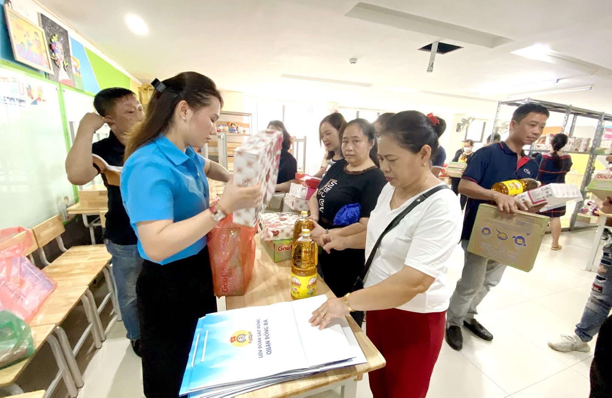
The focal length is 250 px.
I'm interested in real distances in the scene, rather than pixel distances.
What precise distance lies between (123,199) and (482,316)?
2.83m

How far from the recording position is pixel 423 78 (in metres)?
4.57

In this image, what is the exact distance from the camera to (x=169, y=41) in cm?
311

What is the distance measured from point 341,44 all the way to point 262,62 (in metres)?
1.51

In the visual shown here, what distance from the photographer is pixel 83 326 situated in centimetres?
202

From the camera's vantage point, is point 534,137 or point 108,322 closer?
point 534,137

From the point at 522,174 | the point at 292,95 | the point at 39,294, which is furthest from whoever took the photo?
the point at 292,95

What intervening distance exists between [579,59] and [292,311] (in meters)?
5.03

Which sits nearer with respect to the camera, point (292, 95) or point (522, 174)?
point (522, 174)

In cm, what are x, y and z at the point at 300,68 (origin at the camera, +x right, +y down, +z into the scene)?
(-9, -222, 425)

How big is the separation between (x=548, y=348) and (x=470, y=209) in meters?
1.27

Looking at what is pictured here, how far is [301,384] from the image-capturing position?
61cm

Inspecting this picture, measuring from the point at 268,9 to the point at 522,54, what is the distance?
3268mm

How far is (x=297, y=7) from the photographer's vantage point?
7.44 feet

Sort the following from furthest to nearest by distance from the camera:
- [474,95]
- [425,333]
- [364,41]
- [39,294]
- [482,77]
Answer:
[474,95], [482,77], [364,41], [39,294], [425,333]

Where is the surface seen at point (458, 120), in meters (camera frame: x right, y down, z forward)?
(6.10, -3.14, 9.91)

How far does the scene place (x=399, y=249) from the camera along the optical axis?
853mm

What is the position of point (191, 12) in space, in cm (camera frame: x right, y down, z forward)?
(-112, -181, 242)

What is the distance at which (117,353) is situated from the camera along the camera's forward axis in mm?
1782

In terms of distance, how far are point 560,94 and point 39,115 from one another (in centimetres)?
829

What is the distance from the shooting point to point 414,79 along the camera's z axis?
15.3ft

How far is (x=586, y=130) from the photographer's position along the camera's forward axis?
34.3ft

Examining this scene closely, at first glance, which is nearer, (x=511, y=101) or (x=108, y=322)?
(x=108, y=322)
